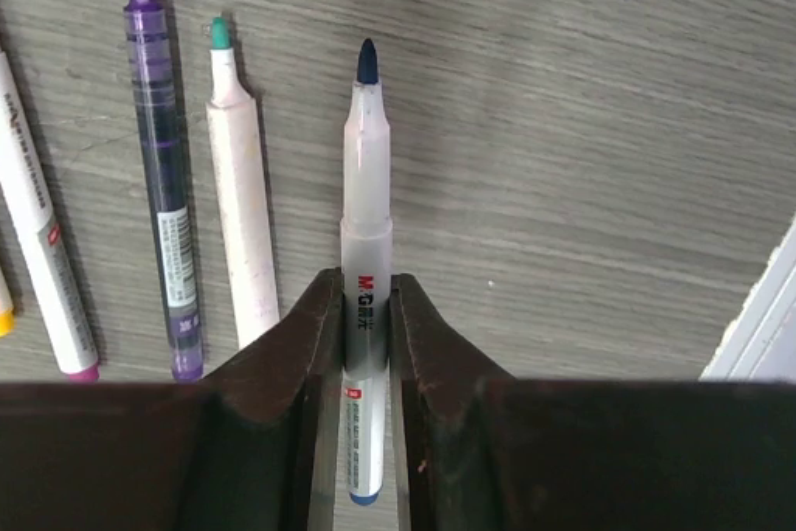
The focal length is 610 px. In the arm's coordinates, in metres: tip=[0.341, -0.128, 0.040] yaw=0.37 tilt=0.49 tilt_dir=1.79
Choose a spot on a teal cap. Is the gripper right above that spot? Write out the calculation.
Teal cap: at (219, 30)
Going straight down, the gripper lands at: (366, 284)
Offset right in the image: about -0.032 m
Offset up in the image: about 0.058 m
Image right, in the arm's axes = (cos(yaw), sin(yaw)) = (cos(0.37), sin(0.37)) = (0.932, 0.362)
Image up, in the arm's axes = (-sin(yaw), cos(yaw)) = (-0.362, 0.932)
Move = offset right * image right + offset up * image up = -0.032 * (0.932, 0.362) + 0.058 * (-0.362, 0.932) = (-0.051, 0.042) m
New position = tip + move = (0.341, -0.128) + (-0.051, 0.042) = (0.290, -0.086) m
Length of the move = sqrt((-0.051)^2 + 0.042^2) = 0.066 m
Lined up (within 0.02 m)? 0.066 >= 0.02, so no
